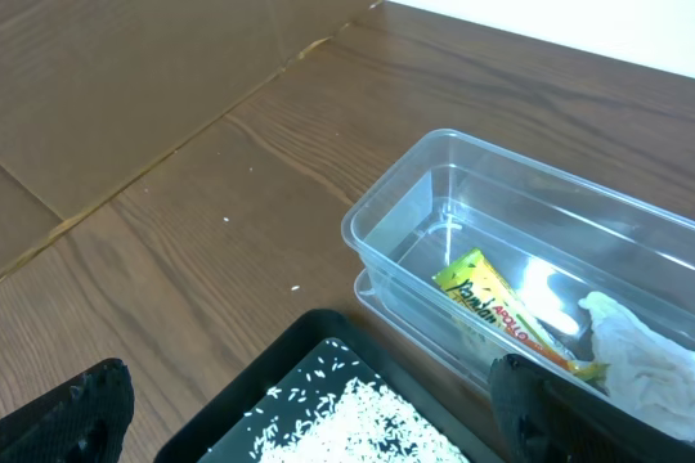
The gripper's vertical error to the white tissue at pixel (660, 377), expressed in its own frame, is 12.9 cm down.
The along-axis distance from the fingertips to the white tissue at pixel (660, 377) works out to 12.8 cm.
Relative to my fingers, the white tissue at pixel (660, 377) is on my right.
